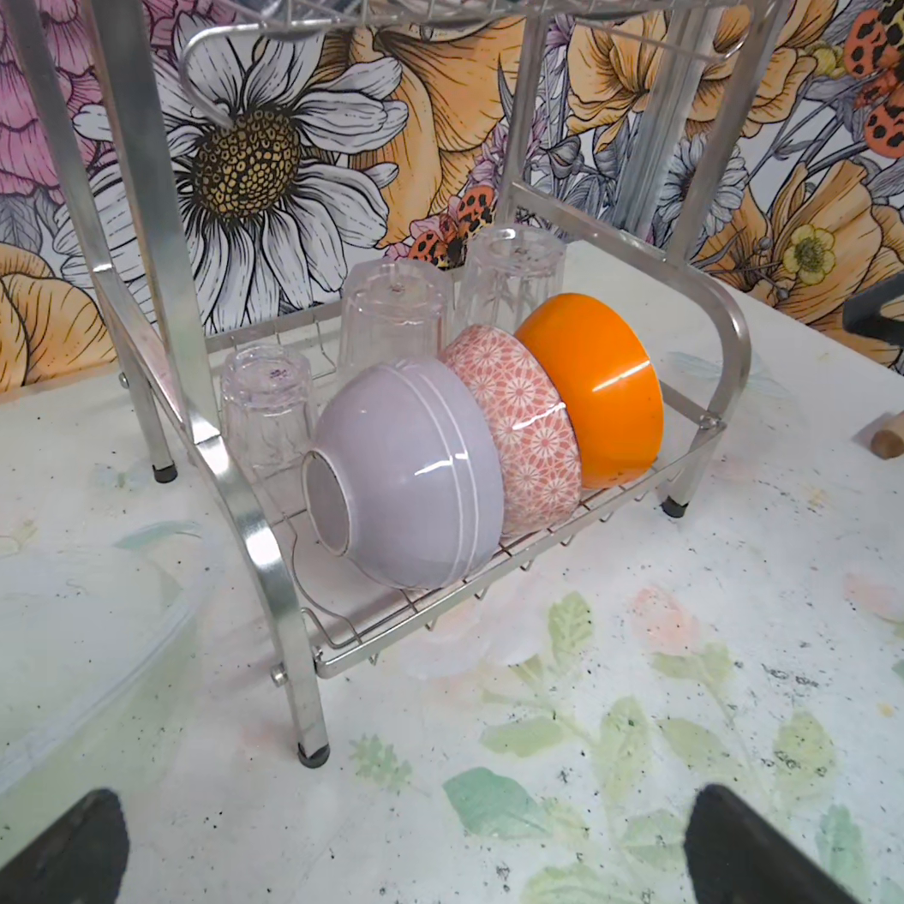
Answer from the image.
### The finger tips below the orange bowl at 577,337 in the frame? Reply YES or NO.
YES

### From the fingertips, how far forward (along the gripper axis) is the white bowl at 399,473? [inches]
6.6 in

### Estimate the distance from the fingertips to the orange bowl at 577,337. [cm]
27.2 cm

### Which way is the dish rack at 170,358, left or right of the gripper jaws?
left

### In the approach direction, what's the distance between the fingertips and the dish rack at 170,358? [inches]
5.6 in

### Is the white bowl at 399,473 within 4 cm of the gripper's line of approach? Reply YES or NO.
YES

